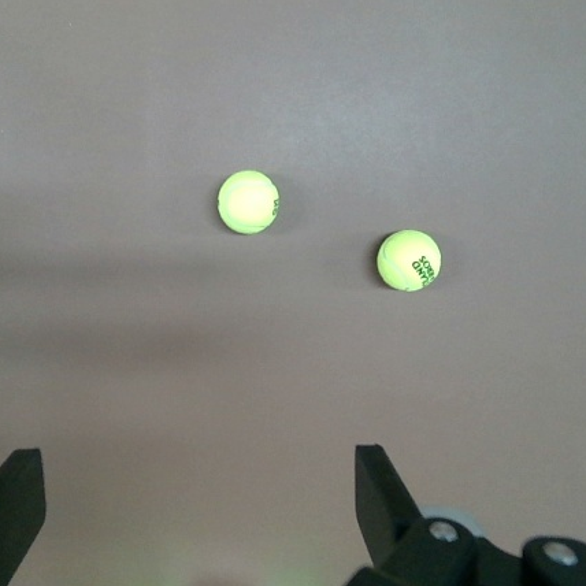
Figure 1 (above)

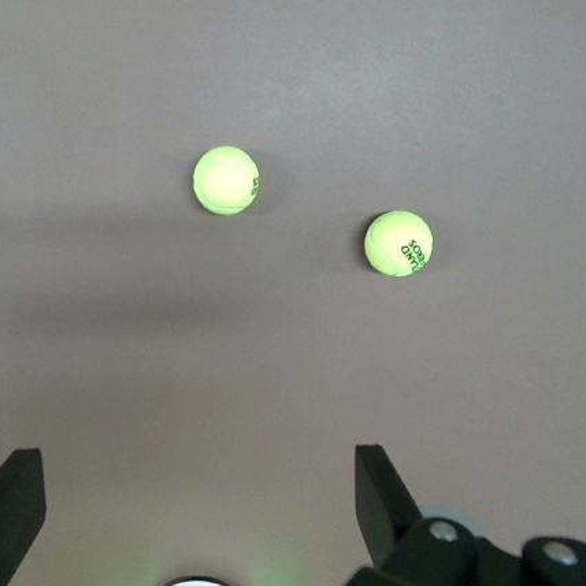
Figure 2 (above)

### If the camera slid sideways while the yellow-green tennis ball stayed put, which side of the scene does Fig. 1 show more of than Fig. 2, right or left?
Right

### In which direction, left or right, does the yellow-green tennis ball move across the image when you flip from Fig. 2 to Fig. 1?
Left

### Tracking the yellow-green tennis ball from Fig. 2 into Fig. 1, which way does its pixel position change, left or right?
Left

